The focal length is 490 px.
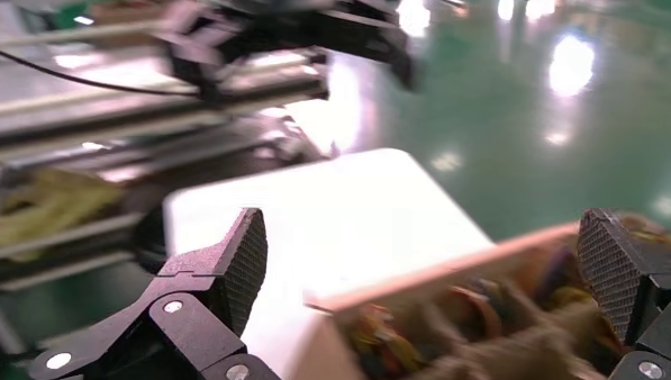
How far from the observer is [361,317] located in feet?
1.52

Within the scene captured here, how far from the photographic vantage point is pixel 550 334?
43.4 centimetres

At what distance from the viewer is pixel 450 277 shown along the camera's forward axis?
19.13 inches

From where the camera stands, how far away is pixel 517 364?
17.26 inches

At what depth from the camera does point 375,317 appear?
454mm

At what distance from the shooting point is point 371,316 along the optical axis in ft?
1.50
